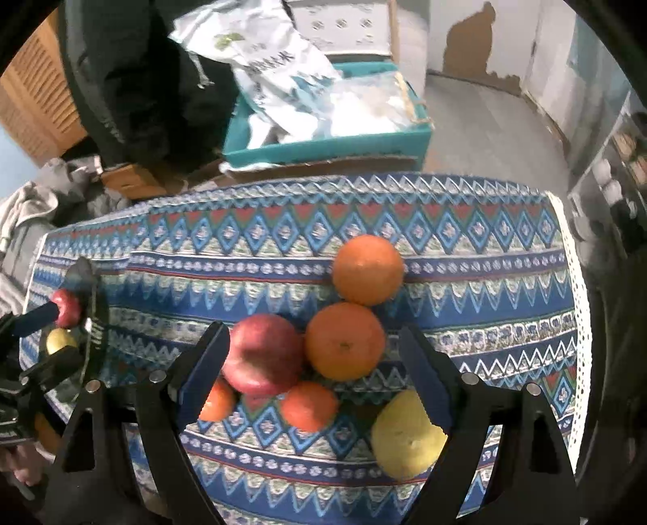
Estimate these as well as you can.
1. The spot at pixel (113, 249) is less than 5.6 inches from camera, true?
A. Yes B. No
B
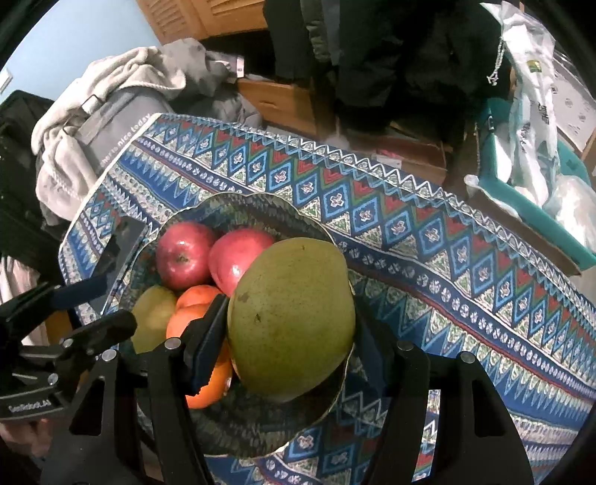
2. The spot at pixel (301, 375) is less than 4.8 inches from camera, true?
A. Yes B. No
A
